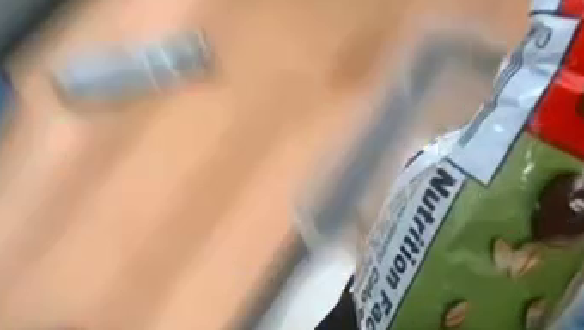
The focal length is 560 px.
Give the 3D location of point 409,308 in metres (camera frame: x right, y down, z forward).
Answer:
(0.015, 0.018, 0.067)

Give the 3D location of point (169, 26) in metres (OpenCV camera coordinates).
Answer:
(-0.108, -0.121, 0.511)

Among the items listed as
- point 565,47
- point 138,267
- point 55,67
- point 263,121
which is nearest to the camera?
point 565,47

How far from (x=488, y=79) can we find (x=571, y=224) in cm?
43.6

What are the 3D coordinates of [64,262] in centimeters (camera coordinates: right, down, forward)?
(-16.2, 7.0, 40.0)

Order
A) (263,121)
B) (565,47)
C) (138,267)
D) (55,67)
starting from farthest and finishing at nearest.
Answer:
(55,67) → (263,121) → (138,267) → (565,47)

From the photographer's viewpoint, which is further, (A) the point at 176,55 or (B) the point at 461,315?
(A) the point at 176,55

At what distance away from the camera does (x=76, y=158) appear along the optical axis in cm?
44.4

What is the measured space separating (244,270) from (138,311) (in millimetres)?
78

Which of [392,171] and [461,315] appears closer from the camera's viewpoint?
[461,315]

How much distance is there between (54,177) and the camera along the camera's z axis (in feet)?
1.429

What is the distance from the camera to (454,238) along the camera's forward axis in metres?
0.063

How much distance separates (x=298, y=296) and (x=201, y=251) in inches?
4.52

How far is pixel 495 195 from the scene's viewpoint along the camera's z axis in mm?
61

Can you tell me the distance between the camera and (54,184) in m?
0.433

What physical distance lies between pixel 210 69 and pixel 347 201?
170 mm

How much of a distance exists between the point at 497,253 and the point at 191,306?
342mm

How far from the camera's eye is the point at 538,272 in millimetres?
62

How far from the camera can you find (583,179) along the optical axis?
5.9 cm

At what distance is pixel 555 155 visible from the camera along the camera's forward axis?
2.33 inches

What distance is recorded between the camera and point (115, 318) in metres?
0.376

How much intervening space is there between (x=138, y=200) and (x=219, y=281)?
91 millimetres

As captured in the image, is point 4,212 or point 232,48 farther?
point 232,48
